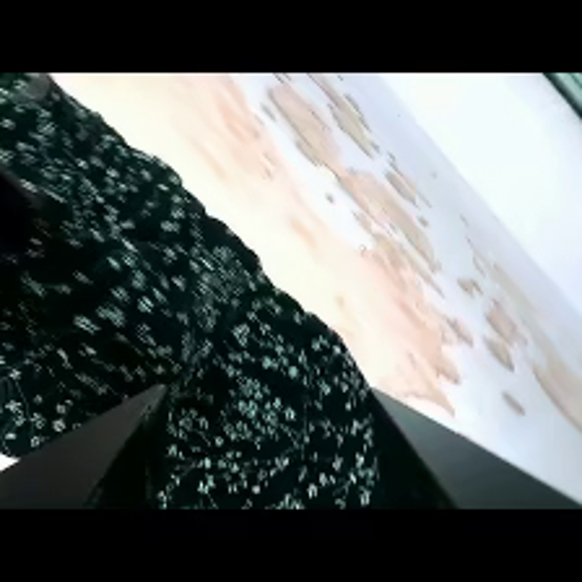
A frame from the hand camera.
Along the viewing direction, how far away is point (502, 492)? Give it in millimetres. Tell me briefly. Approximately 109mm.
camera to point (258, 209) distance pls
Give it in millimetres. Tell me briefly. I'd say 589mm.
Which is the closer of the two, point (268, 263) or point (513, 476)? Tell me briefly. That's point (513, 476).
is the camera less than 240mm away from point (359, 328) Nope
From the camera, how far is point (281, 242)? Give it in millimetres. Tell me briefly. Looks like 585mm.
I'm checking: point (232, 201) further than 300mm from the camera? Yep
